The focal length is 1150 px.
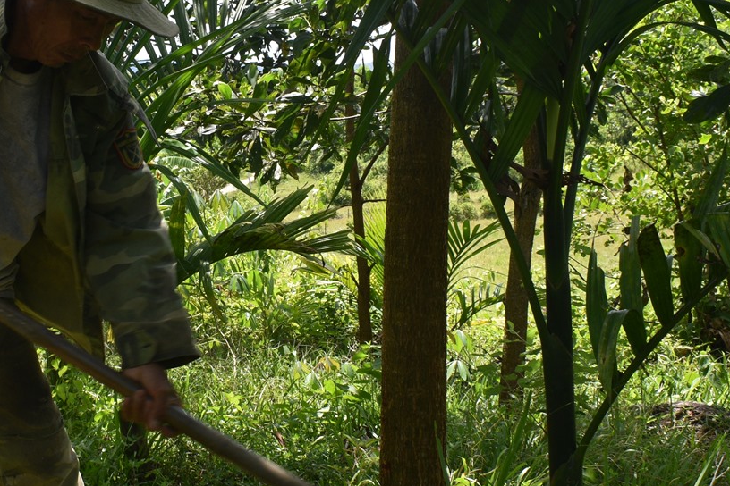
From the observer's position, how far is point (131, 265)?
2.94 meters

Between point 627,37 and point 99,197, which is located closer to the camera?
point 627,37

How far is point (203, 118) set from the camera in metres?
5.64

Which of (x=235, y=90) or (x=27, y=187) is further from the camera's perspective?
(x=235, y=90)

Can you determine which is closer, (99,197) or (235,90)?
(99,197)

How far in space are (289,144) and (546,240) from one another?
3.26m

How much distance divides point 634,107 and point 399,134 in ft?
15.0

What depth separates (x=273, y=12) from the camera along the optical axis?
393 cm

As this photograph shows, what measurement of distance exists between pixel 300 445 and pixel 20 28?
2.20 m

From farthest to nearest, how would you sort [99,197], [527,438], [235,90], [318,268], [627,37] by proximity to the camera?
[235,90] > [318,268] > [527,438] > [99,197] > [627,37]

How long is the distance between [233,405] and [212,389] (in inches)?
21.3

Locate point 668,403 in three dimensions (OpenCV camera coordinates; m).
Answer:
(1.30, 0.70, 5.16)

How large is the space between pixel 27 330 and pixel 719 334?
547 centimetres

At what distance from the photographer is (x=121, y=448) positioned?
14.2 ft

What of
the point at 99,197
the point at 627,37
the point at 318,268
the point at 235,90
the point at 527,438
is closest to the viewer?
the point at 627,37

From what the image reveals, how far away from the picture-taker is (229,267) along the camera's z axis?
26.2 feet

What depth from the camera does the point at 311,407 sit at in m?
4.81

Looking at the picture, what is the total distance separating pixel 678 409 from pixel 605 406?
2.73 m

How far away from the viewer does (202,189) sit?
10.6 meters

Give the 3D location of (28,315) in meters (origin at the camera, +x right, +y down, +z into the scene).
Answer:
(-0.87, 0.19, 2.88)

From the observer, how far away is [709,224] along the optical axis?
229 cm

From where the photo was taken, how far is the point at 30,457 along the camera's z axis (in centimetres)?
291

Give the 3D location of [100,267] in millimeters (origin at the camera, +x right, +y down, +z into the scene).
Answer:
(-695, 65, 2957)
